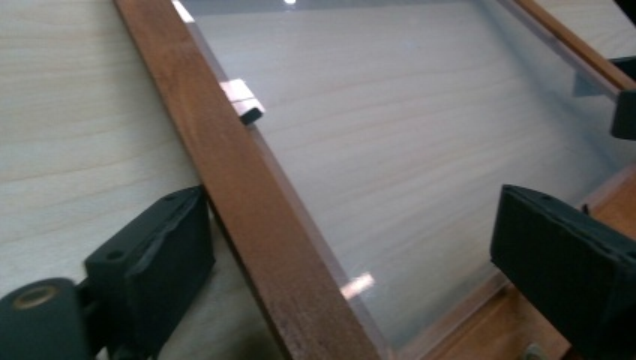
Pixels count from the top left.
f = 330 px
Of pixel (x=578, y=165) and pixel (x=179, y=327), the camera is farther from pixel (x=578, y=165).
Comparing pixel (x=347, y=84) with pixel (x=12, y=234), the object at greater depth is pixel (x=347, y=84).
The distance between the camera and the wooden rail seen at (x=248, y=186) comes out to 3.2in.
